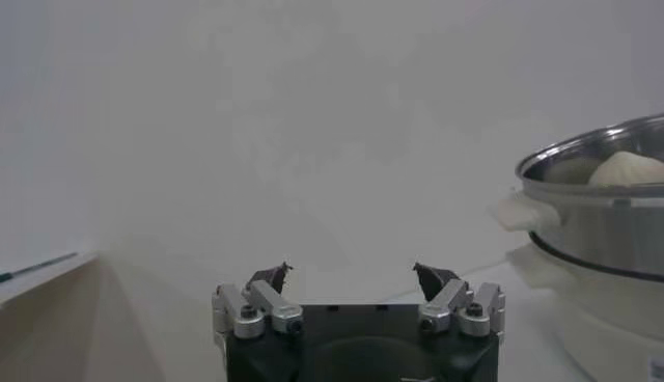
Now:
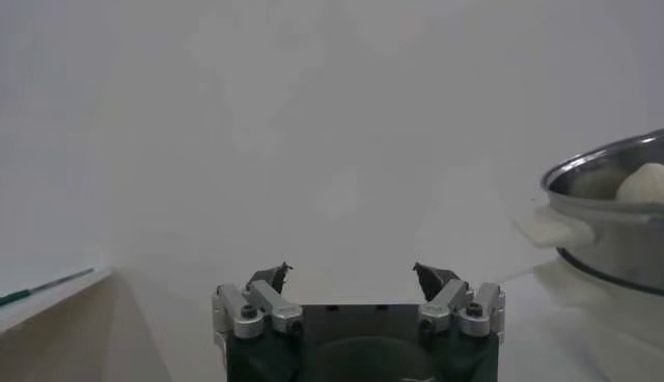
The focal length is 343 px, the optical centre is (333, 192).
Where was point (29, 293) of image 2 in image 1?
[11, 276]
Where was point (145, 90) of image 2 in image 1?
[129, 74]
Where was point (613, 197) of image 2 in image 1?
[584, 184]
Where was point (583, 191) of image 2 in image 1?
[557, 179]
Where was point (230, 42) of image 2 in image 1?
[215, 26]
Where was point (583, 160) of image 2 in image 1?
[558, 149]
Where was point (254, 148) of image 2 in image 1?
[239, 134]
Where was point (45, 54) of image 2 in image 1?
[24, 34]
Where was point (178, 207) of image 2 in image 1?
[163, 192]
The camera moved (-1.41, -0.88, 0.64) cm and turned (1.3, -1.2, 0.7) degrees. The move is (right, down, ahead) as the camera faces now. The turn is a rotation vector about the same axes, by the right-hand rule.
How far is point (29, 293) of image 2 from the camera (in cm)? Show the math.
Same point in image 1: (11, 276)
Lens distortion: small
Without the rotation = (11, 276) rotated by (-1.3, 1.2, -0.7) degrees = (23, 286)
Disparity in y = 286 - 293 = -7 px, too small to triangulate
Depth ≈ 56.2 cm
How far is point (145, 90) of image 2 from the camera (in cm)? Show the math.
Same point in image 1: (129, 74)
Lens distortion: small
Without the rotation = (129, 74) rotated by (-1.3, 1.2, -0.7) degrees = (139, 86)
Disparity in x = 139 - 145 = -6 px, too small to triangulate
Depth ≈ 55.2 cm
